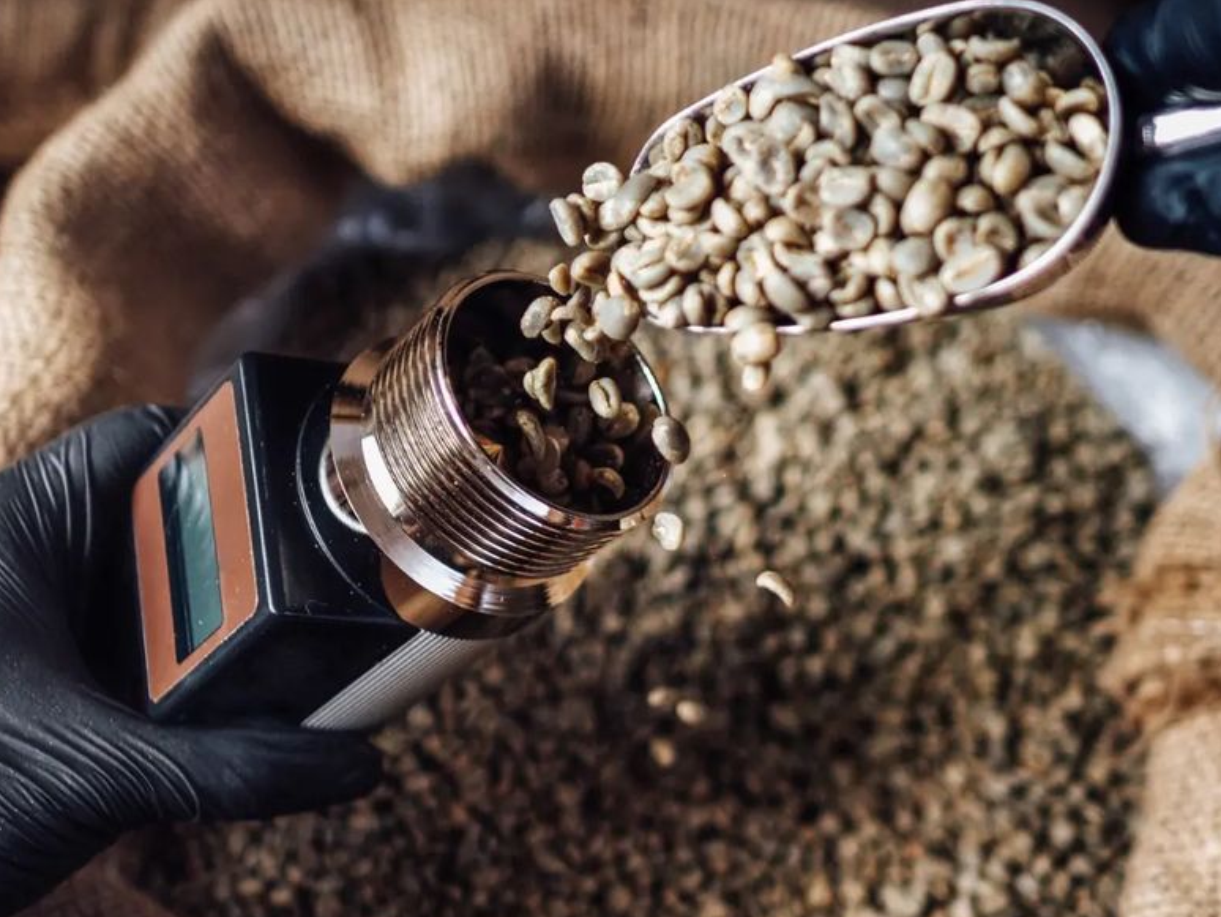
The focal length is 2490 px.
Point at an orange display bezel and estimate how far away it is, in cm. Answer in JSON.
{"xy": [229, 542], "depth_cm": 62.0}
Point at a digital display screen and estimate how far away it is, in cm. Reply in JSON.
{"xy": [191, 548], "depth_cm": 64.5}
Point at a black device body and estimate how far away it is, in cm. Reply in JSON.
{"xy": [254, 557], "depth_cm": 60.8}
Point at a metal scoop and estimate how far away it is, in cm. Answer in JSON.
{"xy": [1062, 63], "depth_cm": 64.3}
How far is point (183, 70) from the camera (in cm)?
77.3
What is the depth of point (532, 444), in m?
0.602
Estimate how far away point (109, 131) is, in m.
0.770
